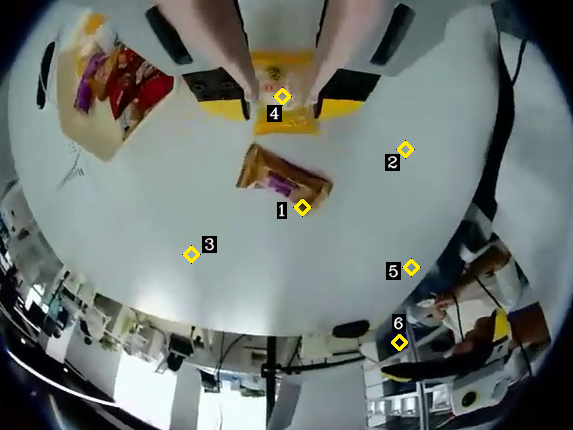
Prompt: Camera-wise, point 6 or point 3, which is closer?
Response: Point 3

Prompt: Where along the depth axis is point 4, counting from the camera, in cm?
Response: Roughly 12.7 cm

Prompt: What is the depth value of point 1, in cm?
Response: Roughly 18.6 cm

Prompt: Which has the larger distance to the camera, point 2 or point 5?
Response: Point 5

